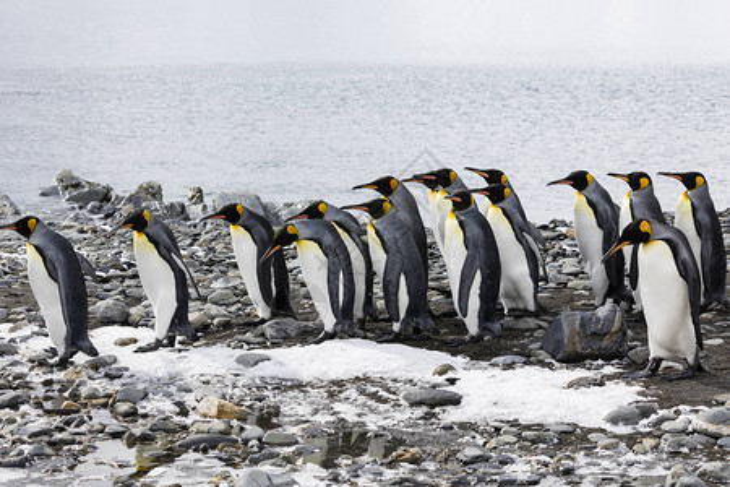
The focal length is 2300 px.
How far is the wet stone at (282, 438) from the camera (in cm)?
954.7
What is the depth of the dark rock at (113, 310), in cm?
1384.0
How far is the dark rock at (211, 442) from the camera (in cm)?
950.8
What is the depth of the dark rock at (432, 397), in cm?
1040.6
